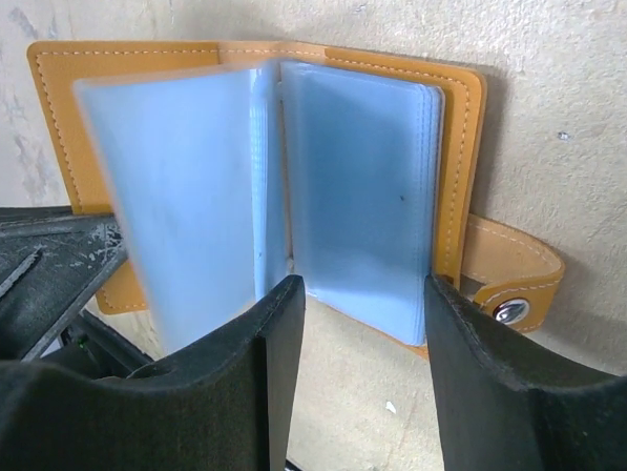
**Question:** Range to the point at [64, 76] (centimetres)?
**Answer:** 15.6 centimetres.

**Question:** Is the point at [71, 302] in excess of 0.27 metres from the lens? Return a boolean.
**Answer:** False

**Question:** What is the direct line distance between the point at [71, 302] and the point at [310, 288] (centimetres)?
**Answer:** 8.9 centimetres.

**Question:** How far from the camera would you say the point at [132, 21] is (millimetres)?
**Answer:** 228 millimetres.

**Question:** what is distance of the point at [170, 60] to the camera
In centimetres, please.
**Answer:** 16.9 centimetres.

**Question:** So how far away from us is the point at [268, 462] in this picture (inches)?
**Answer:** 3.9 inches.

